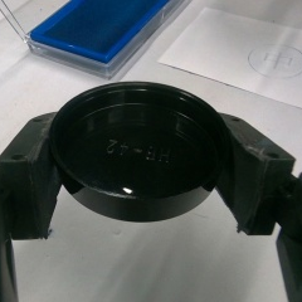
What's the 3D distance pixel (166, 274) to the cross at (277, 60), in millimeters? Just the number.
172

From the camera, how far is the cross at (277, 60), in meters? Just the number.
0.211

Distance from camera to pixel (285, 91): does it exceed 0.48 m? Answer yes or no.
No

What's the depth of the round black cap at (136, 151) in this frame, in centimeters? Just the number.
10.6

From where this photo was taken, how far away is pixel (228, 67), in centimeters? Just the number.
21.0

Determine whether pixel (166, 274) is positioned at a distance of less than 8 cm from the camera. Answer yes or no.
No

